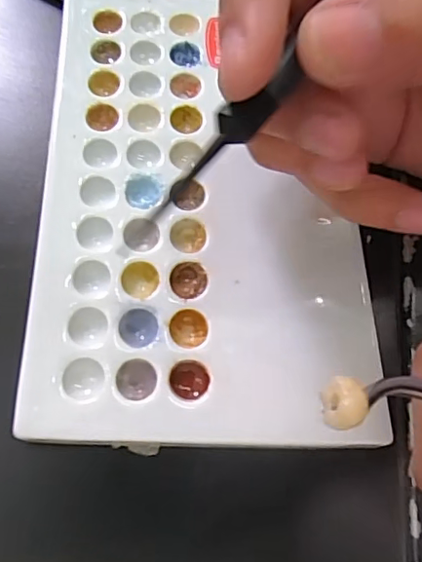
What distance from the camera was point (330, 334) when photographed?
15.2cm

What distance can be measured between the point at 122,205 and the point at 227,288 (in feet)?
0.130

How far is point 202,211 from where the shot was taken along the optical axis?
0.160 metres

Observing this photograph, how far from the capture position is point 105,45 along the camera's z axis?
17.9 centimetres

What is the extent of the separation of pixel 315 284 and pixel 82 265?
65 millimetres

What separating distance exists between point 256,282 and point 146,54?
0.089 metres

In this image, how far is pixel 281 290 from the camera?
0.505ft

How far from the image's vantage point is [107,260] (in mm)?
151

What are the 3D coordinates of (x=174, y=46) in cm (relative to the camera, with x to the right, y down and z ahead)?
(-1.3, -8.1, 18.3)

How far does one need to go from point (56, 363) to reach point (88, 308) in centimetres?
1.7

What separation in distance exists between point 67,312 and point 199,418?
0.044 metres

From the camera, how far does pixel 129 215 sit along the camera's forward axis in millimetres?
157

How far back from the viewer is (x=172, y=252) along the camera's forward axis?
154 mm

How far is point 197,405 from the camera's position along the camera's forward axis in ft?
0.459

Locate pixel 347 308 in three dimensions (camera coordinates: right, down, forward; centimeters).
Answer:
(3.7, 0.7, 15.5)

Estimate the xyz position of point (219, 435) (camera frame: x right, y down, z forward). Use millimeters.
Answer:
(2, 37, 138)

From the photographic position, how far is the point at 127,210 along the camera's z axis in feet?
0.517
